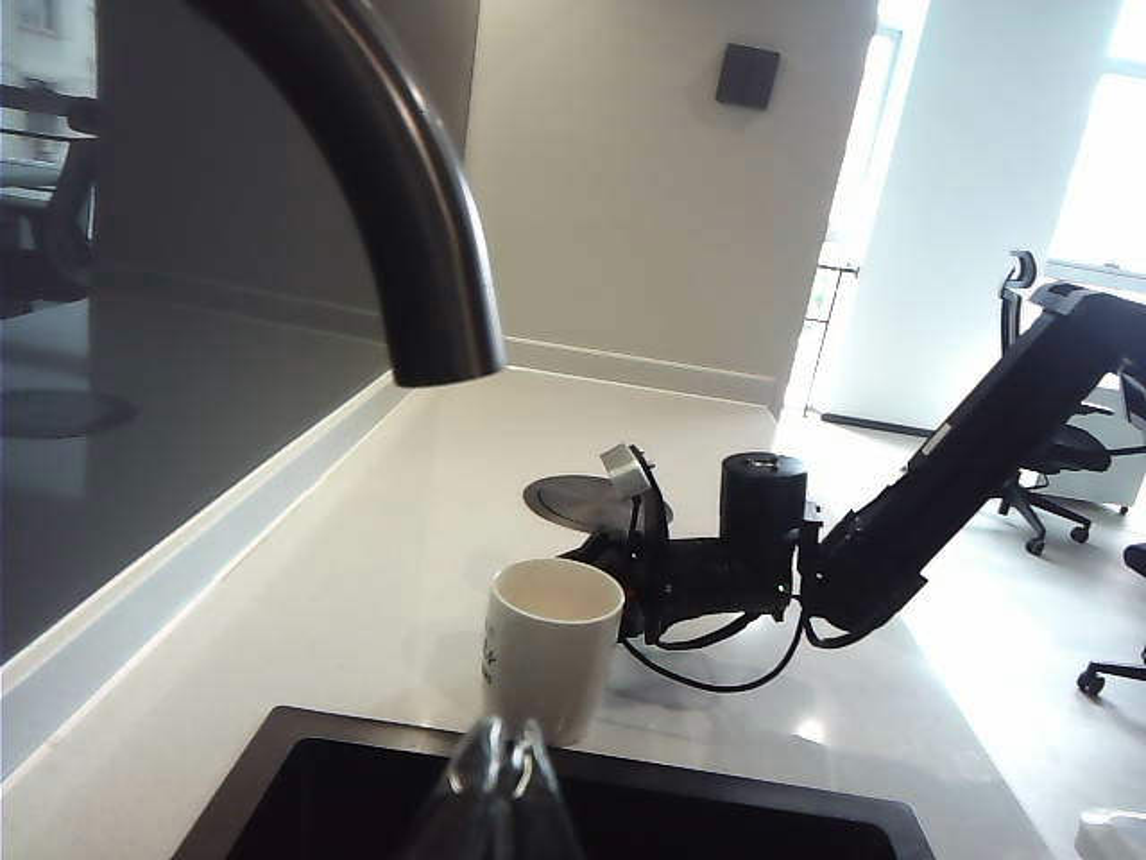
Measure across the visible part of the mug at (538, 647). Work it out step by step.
True span ≈ 7.6 cm
Endpoints: (485, 638), (607, 660)
Span in the image = sqrt((607 - 485)^2 + (660 - 638)^2) = 124 px
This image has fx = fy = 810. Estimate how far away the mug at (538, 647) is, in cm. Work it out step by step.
Depth = focal length * true span / span in the image = 810 * 7.6 / 124 = 49.6 cm
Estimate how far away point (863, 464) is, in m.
3.385
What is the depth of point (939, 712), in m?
0.607
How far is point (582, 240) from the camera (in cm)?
131.8
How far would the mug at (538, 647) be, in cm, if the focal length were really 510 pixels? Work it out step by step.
Depth = focal length * true span / span in the image = 510 * 7.6 / 124 = 31.3 cm
